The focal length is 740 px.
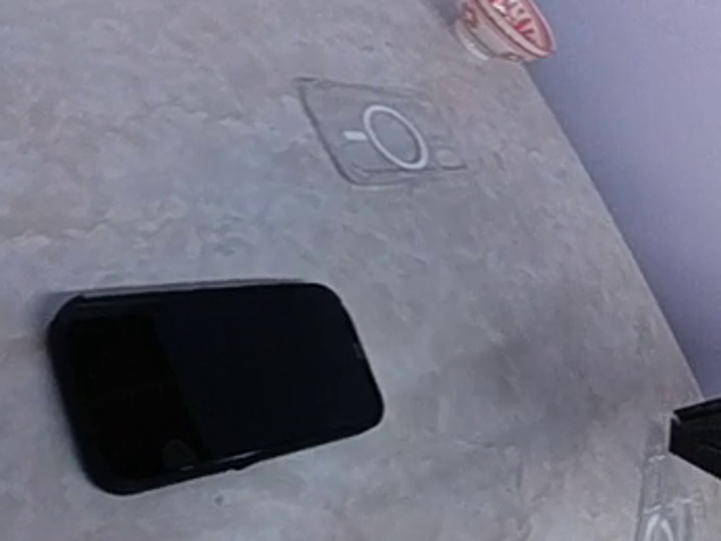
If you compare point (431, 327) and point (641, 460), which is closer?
point (431, 327)

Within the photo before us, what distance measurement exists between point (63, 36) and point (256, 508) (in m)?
0.247

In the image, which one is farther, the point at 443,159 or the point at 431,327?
the point at 443,159

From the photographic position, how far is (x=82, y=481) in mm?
240

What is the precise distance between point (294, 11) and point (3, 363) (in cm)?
34.4

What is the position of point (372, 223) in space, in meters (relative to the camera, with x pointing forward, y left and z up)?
(0.431, -0.007, 0.027)

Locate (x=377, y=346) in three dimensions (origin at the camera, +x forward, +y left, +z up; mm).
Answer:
(381, -9, -39)

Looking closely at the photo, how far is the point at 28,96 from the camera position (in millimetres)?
308

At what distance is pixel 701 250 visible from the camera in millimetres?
728

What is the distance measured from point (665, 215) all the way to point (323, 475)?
1.908 feet

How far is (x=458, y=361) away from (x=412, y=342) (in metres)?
0.037

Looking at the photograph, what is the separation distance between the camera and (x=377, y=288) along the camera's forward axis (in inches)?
15.93

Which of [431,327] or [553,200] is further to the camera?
[553,200]

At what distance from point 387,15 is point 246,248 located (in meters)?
0.328

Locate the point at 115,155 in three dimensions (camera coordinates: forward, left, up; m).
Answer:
(0.327, 0.113, 0.055)

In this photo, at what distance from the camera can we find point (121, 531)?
0.240 meters

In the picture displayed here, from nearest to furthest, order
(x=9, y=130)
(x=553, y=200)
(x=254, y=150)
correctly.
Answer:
(x=9, y=130) → (x=254, y=150) → (x=553, y=200)

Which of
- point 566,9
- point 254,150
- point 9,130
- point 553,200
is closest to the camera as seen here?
point 9,130

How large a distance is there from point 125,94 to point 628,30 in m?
0.612

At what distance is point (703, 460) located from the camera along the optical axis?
0.322m

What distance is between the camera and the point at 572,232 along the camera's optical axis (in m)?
0.627

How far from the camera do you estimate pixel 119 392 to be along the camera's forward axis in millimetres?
257

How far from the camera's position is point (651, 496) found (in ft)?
1.595
